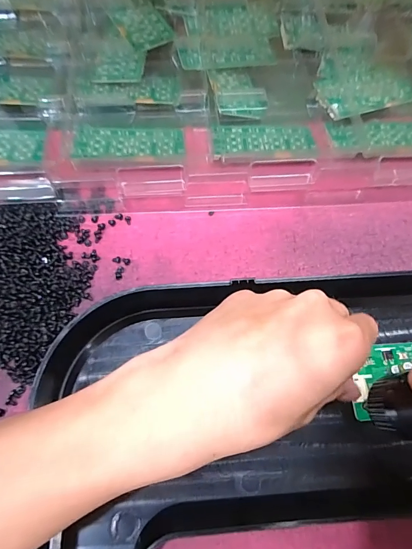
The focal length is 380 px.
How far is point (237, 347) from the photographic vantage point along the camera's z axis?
16.5 cm

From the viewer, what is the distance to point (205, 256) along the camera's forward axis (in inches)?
11.55

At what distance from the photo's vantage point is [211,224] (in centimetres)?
30.4

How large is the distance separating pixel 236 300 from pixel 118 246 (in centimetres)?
13.1

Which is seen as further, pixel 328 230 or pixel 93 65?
pixel 93 65

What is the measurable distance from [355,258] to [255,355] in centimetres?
17.4

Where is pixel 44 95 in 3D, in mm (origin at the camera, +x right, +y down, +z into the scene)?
(-147, -162, 341)

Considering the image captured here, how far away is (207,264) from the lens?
29.0 cm

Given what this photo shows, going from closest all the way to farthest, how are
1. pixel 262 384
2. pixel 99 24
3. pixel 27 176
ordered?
pixel 262 384
pixel 27 176
pixel 99 24

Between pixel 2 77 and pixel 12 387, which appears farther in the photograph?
pixel 2 77

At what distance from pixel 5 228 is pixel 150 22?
0.841ft

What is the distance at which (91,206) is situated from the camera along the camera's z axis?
30.7cm

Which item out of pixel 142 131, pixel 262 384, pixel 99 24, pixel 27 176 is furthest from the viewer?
pixel 99 24

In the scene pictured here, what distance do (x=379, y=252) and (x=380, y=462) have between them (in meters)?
0.154

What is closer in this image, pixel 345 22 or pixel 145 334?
pixel 145 334

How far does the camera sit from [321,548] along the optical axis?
220 millimetres

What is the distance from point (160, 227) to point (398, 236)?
0.638ft

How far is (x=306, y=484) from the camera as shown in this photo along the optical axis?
0.235 metres

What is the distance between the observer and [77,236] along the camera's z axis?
295mm

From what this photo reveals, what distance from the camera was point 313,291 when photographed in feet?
0.613

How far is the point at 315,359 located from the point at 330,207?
0.608ft

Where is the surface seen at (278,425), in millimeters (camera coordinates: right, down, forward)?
(31, 65, 162)

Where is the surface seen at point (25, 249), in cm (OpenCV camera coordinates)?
(-13.3, -1.9, 27.7)
